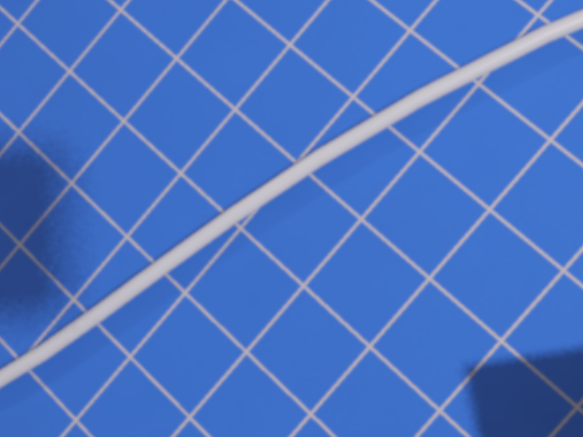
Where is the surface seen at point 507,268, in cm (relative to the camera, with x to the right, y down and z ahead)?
(4.4, 1.0, 12.8)

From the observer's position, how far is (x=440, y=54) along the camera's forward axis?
134 millimetres

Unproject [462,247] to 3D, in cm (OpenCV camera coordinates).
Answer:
(3.5, 0.6, 13.0)

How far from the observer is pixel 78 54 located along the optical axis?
0.154m

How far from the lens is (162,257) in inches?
5.60

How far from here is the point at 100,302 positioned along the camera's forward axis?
0.475ft

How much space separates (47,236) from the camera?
0.152m

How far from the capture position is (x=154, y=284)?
0.476 ft

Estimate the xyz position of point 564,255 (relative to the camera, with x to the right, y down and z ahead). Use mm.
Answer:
(55, 8, 125)

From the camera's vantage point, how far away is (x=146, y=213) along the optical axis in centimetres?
14.7

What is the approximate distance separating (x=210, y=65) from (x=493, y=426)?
0.099 meters

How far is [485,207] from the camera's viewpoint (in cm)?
12.9

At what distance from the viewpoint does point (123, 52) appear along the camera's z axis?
151mm
